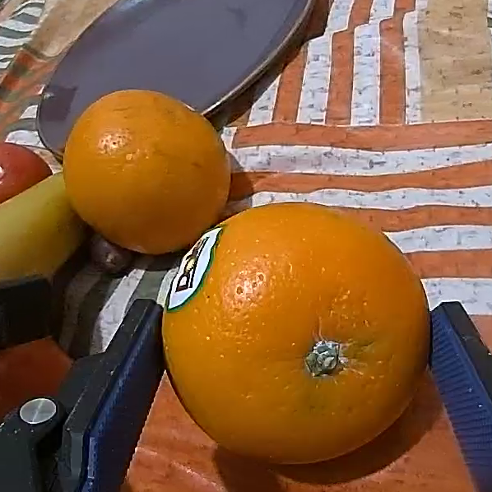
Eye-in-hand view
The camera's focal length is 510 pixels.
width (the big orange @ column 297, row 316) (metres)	0.057
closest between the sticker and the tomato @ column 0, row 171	sticker
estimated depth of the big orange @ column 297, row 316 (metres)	0.095
